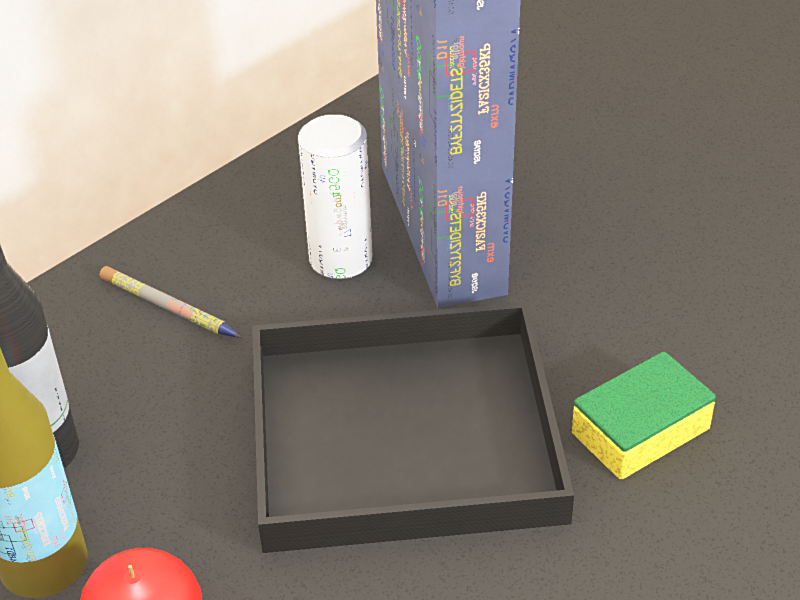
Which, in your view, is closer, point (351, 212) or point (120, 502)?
point (120, 502)

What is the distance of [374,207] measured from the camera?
1.214 meters

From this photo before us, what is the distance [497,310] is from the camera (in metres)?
1.070

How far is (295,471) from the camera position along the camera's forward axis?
99.3 cm

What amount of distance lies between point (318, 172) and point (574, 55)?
1.374 ft

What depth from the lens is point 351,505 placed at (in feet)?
3.182

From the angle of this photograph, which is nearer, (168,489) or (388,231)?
(168,489)

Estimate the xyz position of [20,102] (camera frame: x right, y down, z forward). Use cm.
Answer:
(-36.6, -19.0, 133.3)

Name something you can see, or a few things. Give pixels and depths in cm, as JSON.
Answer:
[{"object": "tray", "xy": [404, 428], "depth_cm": 102.1}, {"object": "can", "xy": [336, 195], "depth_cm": 108.0}]

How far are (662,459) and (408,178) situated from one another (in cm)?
31.5

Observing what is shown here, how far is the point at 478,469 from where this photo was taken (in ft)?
3.251

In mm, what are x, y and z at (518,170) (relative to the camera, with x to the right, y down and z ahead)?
(107, -117, 1247)

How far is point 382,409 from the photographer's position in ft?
3.396

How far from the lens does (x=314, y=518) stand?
926mm

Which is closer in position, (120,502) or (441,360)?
(120,502)

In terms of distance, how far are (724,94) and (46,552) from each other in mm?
779

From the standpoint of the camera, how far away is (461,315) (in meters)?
1.070

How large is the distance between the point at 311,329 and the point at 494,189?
0.176 m
